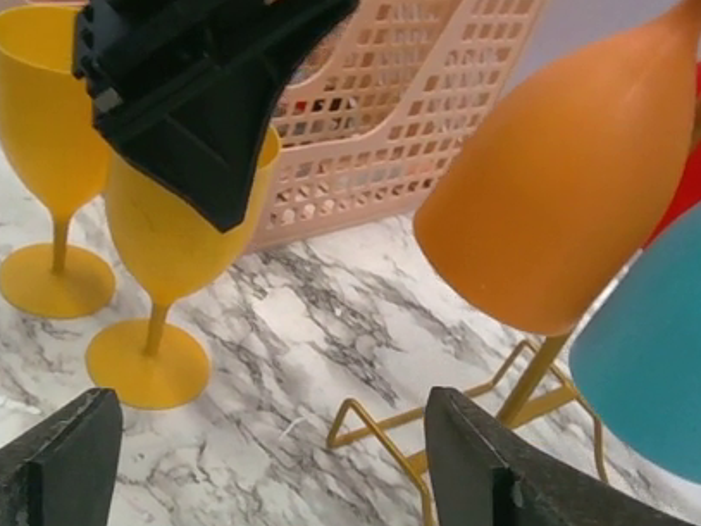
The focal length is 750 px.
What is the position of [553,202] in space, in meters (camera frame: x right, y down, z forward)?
(0.070, -0.021, 0.267)

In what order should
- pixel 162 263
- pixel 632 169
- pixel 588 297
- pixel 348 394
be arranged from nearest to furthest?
pixel 632 169 → pixel 588 297 → pixel 162 263 → pixel 348 394

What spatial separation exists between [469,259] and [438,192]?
33 millimetres

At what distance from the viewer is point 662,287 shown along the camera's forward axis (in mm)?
251

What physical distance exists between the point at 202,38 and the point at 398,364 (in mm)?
323

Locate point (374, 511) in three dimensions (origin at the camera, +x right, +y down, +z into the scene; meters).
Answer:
(0.013, 0.141, 0.418)

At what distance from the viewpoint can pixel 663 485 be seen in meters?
0.512

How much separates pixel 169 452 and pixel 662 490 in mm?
331

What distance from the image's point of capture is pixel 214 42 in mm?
247

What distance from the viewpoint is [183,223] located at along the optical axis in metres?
0.343

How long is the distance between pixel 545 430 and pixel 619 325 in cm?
27.6

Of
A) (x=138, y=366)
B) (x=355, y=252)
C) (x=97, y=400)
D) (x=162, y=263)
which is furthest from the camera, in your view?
(x=355, y=252)

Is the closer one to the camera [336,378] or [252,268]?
[336,378]

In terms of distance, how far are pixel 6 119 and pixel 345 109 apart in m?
0.347

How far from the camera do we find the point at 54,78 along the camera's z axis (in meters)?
0.359

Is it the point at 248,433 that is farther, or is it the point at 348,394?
the point at 348,394

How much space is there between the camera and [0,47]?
1.181 feet

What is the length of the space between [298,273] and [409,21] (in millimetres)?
245

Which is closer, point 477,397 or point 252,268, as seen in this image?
point 477,397

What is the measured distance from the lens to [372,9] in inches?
24.31

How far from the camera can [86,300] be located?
47.2cm

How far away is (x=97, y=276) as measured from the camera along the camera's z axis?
491 millimetres

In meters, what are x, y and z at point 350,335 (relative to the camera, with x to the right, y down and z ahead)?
(-0.001, 0.052, 0.531)
